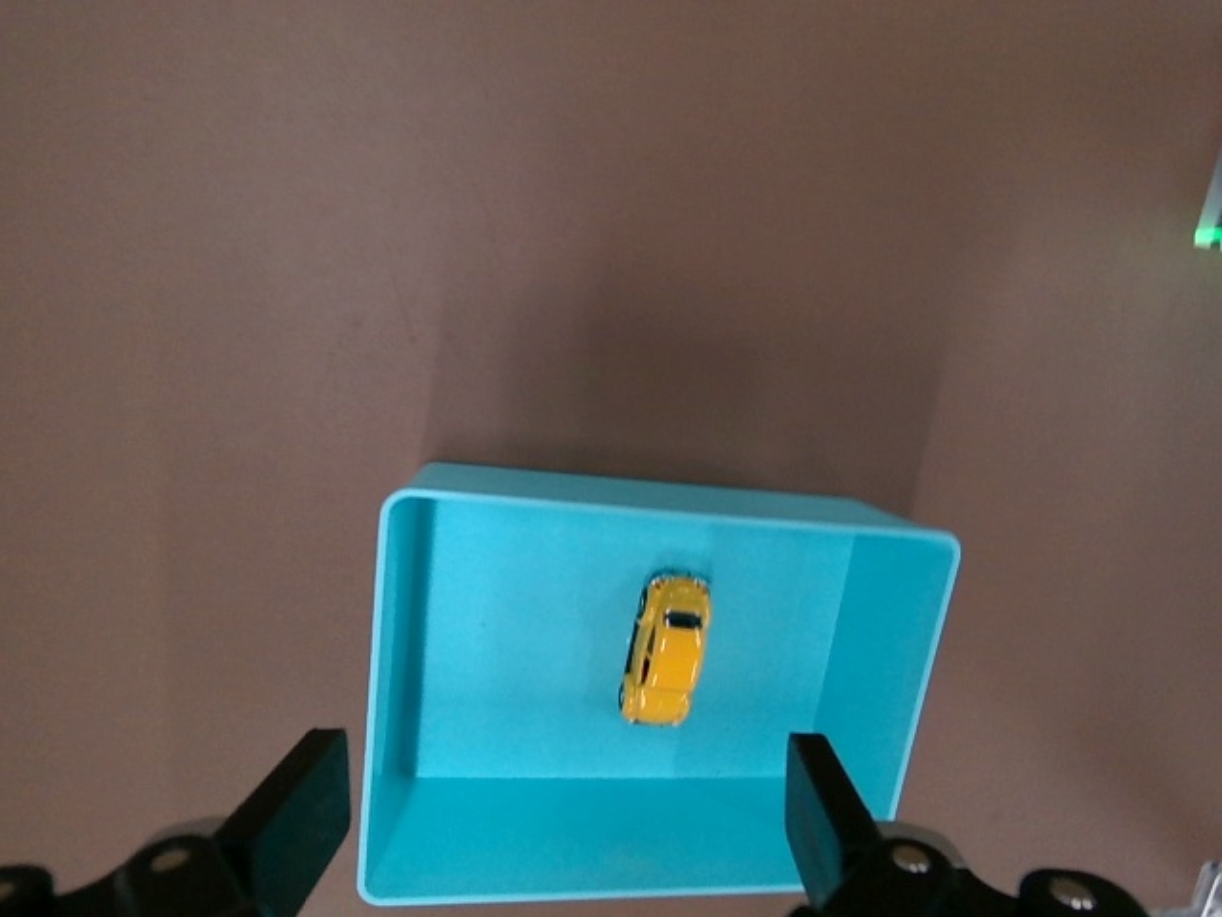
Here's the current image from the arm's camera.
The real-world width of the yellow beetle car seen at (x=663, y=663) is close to 5 centimetres.
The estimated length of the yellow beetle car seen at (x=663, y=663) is 10 centimetres.
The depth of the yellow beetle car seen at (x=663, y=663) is 47 centimetres.
